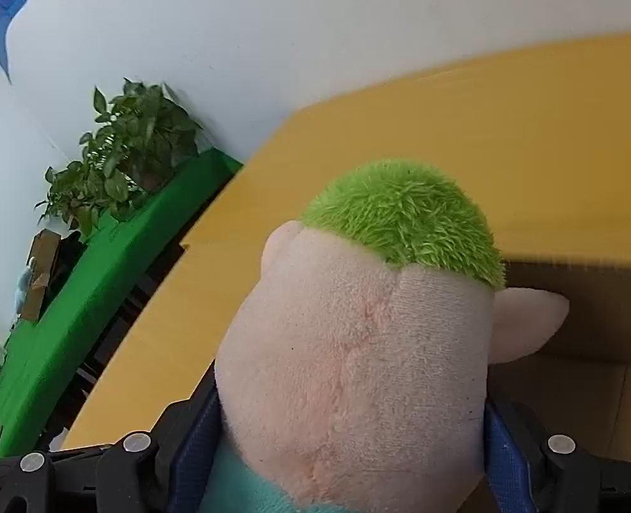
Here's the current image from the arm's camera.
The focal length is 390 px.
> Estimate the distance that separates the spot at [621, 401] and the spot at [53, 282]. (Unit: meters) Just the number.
1.525
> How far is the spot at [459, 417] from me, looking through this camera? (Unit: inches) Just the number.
3.2
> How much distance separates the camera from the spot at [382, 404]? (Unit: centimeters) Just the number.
8.0
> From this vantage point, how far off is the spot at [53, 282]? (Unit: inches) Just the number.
46.5
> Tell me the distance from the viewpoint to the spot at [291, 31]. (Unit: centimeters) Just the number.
63.6
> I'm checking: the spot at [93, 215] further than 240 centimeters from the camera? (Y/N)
N.
